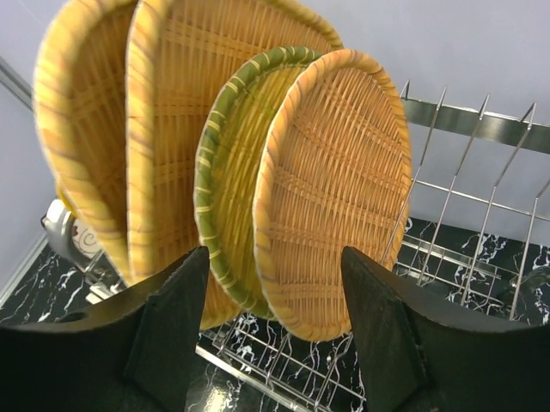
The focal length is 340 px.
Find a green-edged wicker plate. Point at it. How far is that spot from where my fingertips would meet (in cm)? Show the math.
Where the fingertips would meet: at (274, 253), depth ~ 14.9 cm
Green-edged wicker plate: at (247, 103), depth ~ 18.4 cm
Ahead = object depth - fingertip depth = 18.4 - 14.9 = 3.5 cm
Right of the fingertips ~ -1.5 cm
Down from the fingertips ~ -7.8 cm
Distance = sqrt(ahead**2 + right**2 + down**2) = sqrt(3.5**2 + (-1.5)**2 + (-7.8)**2) = 8.7 cm
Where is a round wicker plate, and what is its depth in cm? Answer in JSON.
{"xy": [333, 184], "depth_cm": 21.7}
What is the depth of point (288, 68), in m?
0.20
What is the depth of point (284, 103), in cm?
15.0
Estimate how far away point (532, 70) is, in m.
0.32
